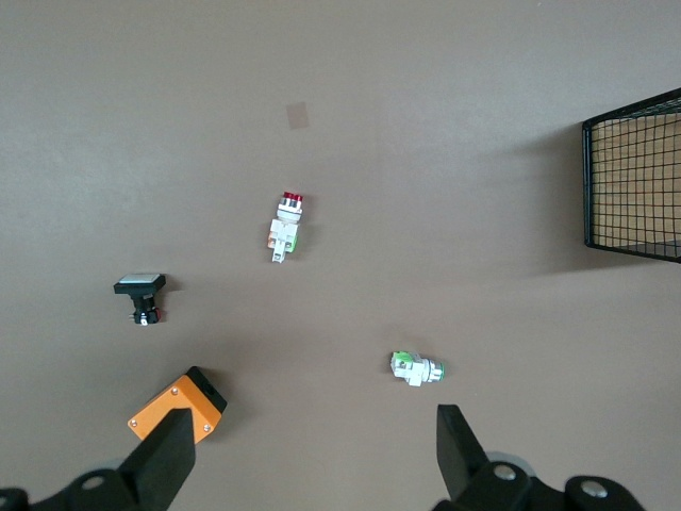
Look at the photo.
Work out how far point [140, 494] is from the camera's viewpoint.
Options: 371 mm | 61 mm | 204 mm | 112 mm
112 mm
Work out how far point [454, 188] is from the camera's viewpoint.
Options: 239 mm | 1064 mm | 504 mm | 2247 mm
504 mm
Work out how far point [420, 411] is from the camera's viewpoint.
Options: 2262 mm | 268 mm | 1111 mm | 546 mm
546 mm
